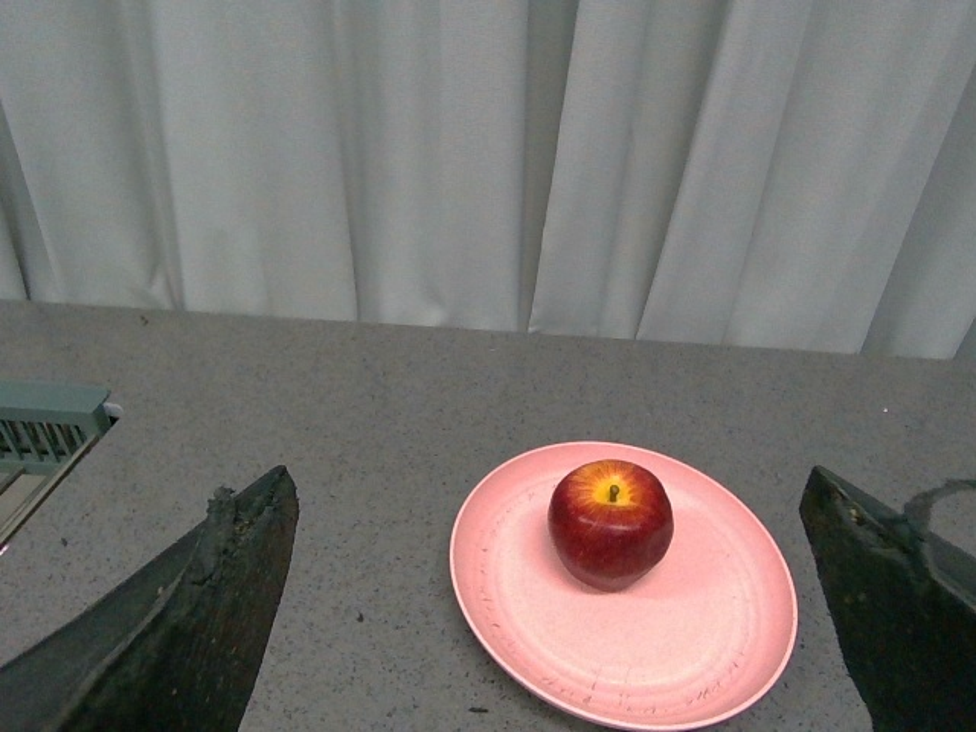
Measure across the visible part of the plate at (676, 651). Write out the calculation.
True size ~ 22.0 cm
Opposite edges: (462, 506), (784, 667)
Size in the image = sqrt((784 - 462)**2 + (667 - 506)**2) = 360 px
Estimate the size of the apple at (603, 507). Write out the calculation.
True size ~ 7.7 cm
Opposite edges: (582, 465), (638, 577)
Size in the image = sqrt((638 - 582)**2 + (577 - 465)**2) = 125 px
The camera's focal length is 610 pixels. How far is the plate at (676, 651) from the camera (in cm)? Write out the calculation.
Depth = focal length * true size / size in the image = 610 * 22.0 / 360 = 37.3 cm
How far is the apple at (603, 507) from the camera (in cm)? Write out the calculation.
Depth = focal length * true size / size in the image = 610 * 7.7 / 125 = 37.6 cm
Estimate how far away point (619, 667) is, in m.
0.363
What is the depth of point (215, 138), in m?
0.604
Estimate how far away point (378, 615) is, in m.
0.387
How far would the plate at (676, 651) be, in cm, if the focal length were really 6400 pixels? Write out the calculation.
Depth = focal length * true size / size in the image = 6400 * 22.0 / 360 = 391.1 cm
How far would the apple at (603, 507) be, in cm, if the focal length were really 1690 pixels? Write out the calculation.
Depth = focal length * true size / size in the image = 1690 * 7.7 / 125 = 104.1 cm
